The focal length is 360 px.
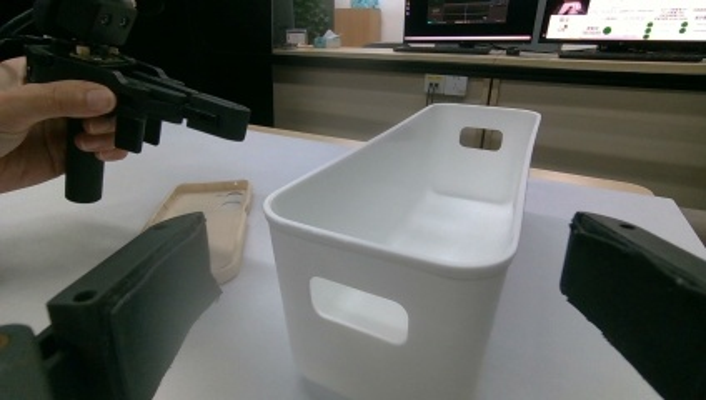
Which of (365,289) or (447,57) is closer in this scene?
(365,289)

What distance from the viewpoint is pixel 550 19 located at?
1.528m

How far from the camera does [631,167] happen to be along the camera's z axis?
132.7cm

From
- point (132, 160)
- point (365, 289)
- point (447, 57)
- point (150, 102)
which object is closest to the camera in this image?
point (365, 289)

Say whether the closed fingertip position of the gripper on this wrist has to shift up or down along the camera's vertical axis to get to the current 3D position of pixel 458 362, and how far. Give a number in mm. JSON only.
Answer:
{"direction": "down", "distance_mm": 52}

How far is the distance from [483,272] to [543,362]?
0.425 feet

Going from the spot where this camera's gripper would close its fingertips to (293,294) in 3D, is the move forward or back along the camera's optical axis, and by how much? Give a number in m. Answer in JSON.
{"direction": "forward", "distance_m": 0.044}

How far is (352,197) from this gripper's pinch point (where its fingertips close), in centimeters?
10.9

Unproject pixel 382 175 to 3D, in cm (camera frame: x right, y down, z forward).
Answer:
(2.1, -1.6, 25.7)

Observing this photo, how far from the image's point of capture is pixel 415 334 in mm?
131

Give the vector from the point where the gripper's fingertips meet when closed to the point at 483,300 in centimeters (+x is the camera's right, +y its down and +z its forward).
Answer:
(3.4, 2.6, 0.5)

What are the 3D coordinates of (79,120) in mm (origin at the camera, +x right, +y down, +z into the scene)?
(-187, -54, 246)

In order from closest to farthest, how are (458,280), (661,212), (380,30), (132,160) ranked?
1. (458,280)
2. (661,212)
3. (132,160)
4. (380,30)

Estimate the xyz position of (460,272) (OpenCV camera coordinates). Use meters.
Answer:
(0.033, 0.022, 0.110)

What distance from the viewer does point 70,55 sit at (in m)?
0.222

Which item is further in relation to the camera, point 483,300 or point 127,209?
point 127,209

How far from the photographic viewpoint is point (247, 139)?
0.576m

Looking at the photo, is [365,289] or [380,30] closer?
[365,289]

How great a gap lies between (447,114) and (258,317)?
9.97 inches

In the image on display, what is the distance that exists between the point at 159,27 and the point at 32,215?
1.465m

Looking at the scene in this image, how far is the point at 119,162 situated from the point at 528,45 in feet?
5.556

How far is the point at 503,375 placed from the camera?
0.191 metres

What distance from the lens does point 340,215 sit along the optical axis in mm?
212

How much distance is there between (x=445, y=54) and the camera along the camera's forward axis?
1421 mm

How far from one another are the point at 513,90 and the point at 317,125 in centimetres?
92.0

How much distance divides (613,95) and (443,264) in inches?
59.39

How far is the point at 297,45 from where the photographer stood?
6.687 ft
